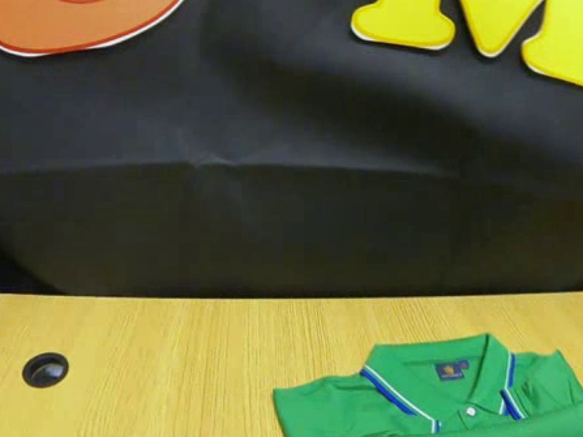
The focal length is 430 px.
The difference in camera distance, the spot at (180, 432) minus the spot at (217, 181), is -15 cm.
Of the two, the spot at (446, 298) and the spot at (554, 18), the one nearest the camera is the spot at (554, 18).
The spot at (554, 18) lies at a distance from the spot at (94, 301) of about 67 cm.
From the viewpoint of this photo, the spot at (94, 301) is 47 cm away.
